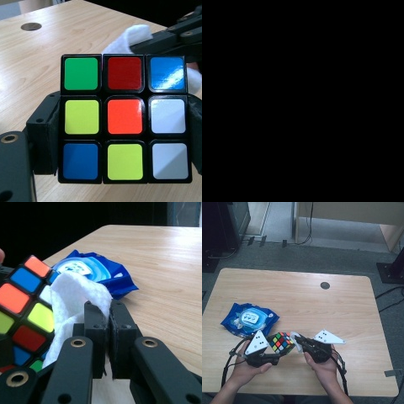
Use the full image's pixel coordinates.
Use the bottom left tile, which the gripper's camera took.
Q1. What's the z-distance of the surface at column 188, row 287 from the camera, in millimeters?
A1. Somewhere near 291 mm.

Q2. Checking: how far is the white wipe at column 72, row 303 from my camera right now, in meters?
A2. Roughly 0.093 m.

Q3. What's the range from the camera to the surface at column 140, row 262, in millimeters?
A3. About 382 mm from the camera.

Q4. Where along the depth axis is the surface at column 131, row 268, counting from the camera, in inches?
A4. It's roughly 14.6 in from the lens.

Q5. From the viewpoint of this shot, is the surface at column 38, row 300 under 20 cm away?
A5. yep

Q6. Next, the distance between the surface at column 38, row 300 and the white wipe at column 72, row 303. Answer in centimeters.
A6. 2.2 cm

